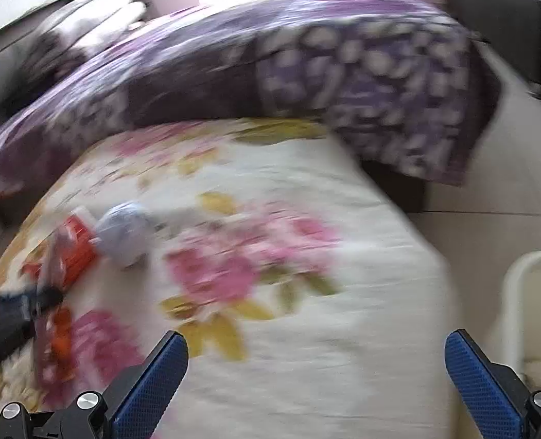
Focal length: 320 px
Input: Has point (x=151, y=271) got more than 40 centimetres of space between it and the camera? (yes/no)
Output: no
